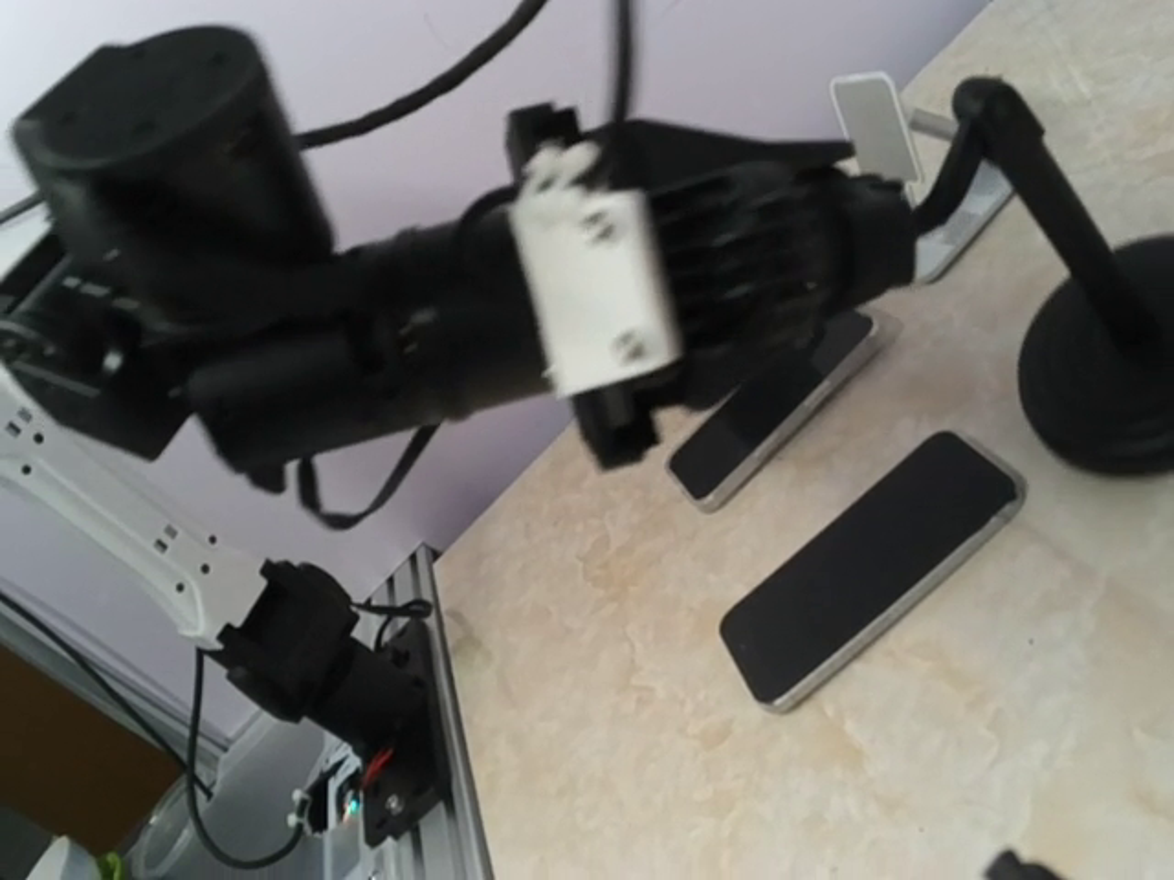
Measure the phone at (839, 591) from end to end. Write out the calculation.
Physical size ~ 14.6 cm
Edge pixels: (743, 676), (994, 458)
Apparent size = sqrt((994 - 743)**2 + (676 - 458)**2) = 332 px
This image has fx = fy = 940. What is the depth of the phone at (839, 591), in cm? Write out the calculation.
Distance = focal length * physical size / apparent size = 940 * 14.6 / 332 = 41.3 cm
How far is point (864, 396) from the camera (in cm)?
49.7
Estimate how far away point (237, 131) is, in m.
0.191
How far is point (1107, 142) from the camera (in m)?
0.481
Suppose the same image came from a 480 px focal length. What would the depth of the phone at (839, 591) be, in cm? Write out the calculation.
Distance = focal length * physical size / apparent size = 480 * 14.6 / 332 = 21.1 cm
